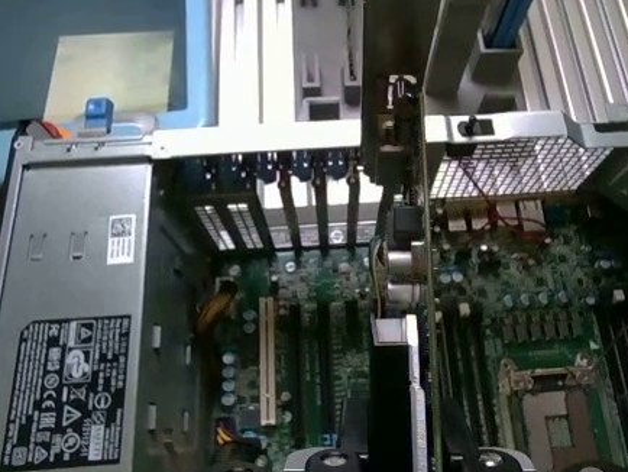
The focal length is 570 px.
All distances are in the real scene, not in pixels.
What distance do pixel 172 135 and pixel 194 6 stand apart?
0.251 meters

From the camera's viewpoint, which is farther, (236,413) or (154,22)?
(154,22)

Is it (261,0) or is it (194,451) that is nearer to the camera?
(194,451)

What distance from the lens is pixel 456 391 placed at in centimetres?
39.5

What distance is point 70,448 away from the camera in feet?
0.844

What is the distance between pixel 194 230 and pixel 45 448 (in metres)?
0.161

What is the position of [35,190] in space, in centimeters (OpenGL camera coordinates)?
(-14.1, 2.4, -29.9)

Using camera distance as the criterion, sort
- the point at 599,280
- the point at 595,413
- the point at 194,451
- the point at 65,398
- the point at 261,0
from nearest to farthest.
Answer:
the point at 65,398 → the point at 194,451 → the point at 595,413 → the point at 599,280 → the point at 261,0

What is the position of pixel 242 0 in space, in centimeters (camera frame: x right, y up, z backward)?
(-7.0, 23.2, -55.5)

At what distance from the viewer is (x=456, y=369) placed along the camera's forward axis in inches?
15.73

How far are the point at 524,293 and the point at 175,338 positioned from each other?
0.250 m

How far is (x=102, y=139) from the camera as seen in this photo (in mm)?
307

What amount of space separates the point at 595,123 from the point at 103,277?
0.278m

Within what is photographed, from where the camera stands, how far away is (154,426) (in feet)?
0.928

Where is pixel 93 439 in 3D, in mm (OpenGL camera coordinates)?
(-95, -88, -258)

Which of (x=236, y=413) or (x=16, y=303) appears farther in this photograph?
(x=236, y=413)

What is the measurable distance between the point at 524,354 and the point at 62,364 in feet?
0.976

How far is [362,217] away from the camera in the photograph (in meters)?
0.386

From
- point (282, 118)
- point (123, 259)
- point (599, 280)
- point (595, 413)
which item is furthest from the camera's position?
point (282, 118)

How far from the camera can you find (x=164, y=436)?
30.3 centimetres

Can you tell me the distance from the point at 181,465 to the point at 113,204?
0.151 m

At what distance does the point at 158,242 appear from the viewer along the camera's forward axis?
30.7 cm

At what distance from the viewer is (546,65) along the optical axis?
1.681 feet
